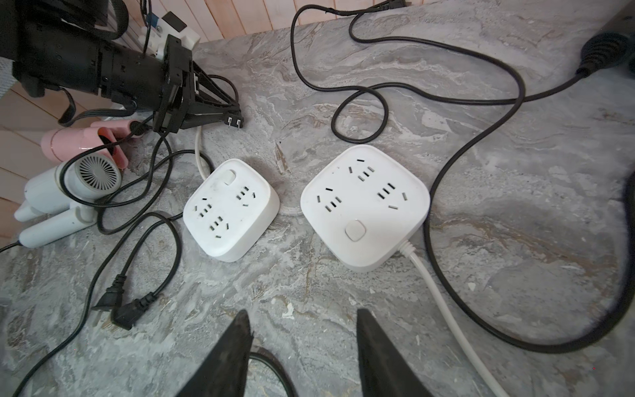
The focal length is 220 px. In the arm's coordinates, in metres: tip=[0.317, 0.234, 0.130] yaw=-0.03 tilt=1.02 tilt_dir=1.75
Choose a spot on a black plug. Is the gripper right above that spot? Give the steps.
Black plug: pixel (236, 121)
Where the gripper would land: (349, 328)
Gap right in the image: about -0.143 m
Gap up in the image: about 0.250 m
Image right, in the arm's axes = (cos(yaw), sin(yaw)) = (cos(-0.03), sin(-0.03)) = (1.000, -0.030)
Image up, in the arm's axes = (-sin(yaw), cos(yaw)) = (0.030, 1.000)
Move = gap right * image right + gap up * image up = -0.143 * (1.000, -0.030) + 0.250 * (0.030, 1.000) = (-0.135, 0.254) m
Target = tip + move = (0.317, 0.234) + (-0.135, 0.254) = (0.182, 0.488) m
Distance to move = sqrt((-0.135)^2 + 0.254^2) = 0.288 m
Lined up (within 0.02 m)? 0.288 >= 0.02, so no
